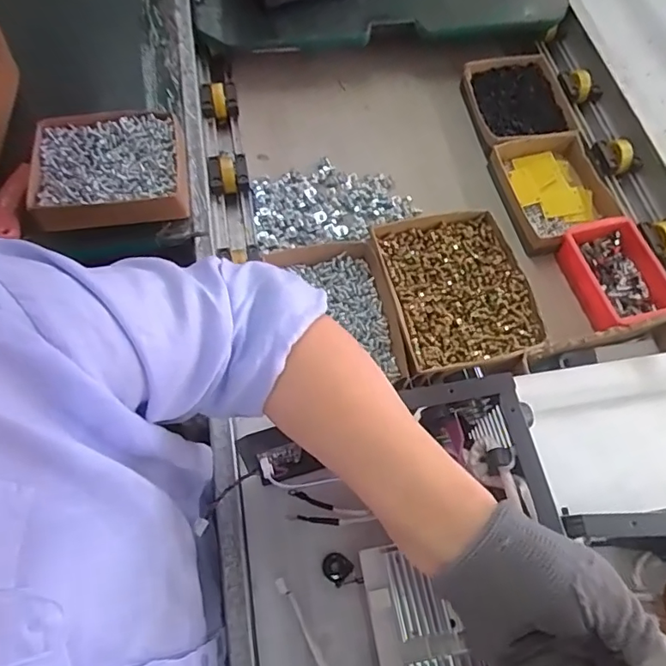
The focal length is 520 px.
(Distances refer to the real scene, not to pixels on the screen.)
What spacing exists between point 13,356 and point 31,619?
0.341 feet

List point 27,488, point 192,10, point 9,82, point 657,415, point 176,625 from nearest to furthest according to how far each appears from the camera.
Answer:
1. point 27,488
2. point 176,625
3. point 657,415
4. point 9,82
5. point 192,10

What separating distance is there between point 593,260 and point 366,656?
0.546 metres

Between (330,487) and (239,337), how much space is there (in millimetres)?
213

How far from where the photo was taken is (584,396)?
560mm

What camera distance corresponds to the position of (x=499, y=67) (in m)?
0.832

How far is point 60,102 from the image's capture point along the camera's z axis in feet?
2.733

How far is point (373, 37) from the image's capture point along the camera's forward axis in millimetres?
810

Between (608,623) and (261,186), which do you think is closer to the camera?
(608,623)

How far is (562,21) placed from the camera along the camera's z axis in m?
0.852

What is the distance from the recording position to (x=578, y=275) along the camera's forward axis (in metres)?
0.676

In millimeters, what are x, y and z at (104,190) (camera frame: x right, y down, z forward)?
(-266, -165, 603)

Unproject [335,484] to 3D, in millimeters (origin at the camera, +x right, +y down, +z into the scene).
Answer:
(2, 140, 481)

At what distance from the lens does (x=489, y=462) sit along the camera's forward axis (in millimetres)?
380

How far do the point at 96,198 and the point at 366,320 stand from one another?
1.138ft

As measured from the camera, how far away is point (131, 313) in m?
0.280

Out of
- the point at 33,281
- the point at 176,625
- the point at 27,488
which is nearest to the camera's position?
the point at 27,488

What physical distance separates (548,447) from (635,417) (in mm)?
103

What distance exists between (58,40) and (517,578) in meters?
0.959

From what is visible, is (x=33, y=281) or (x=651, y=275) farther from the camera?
(x=651, y=275)

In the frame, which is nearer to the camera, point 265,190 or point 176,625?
point 176,625

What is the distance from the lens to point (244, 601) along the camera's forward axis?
17.59 inches

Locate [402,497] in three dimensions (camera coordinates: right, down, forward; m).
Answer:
(0.040, 0.095, 0.302)
